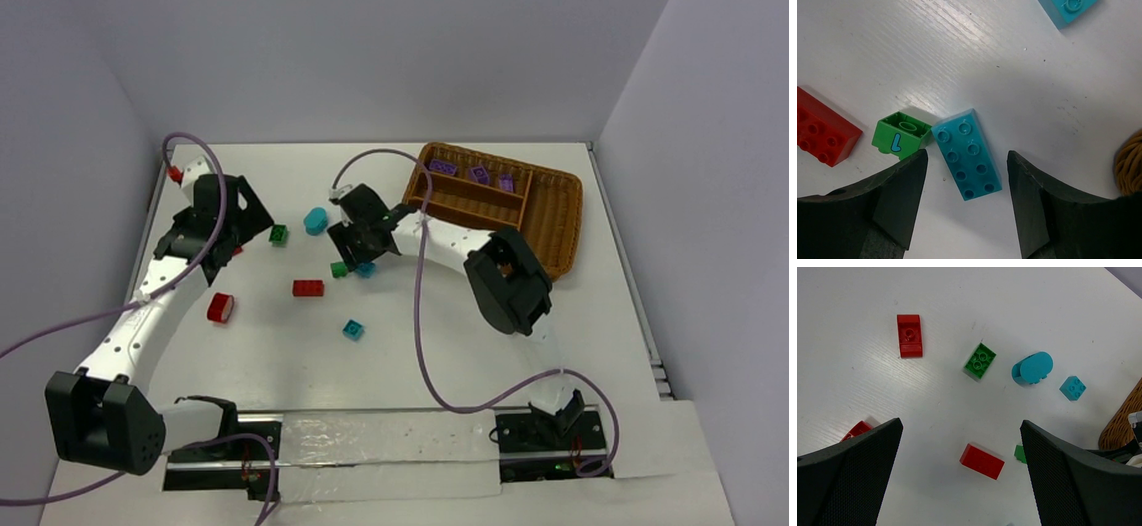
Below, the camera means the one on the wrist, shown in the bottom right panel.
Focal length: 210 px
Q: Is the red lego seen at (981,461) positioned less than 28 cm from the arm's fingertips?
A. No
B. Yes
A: B
